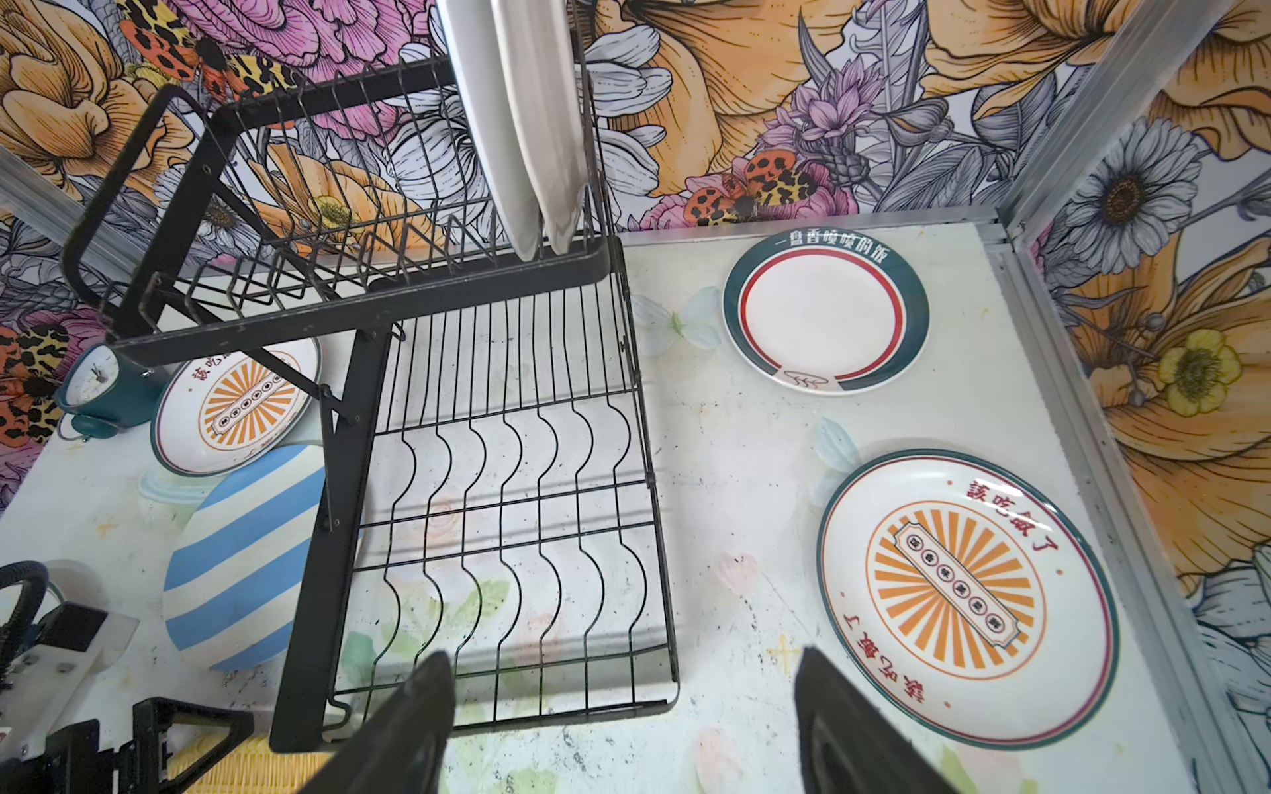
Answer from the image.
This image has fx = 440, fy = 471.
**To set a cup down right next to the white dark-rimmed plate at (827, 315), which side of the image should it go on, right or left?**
right

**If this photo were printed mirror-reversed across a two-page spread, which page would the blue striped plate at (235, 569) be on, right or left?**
right

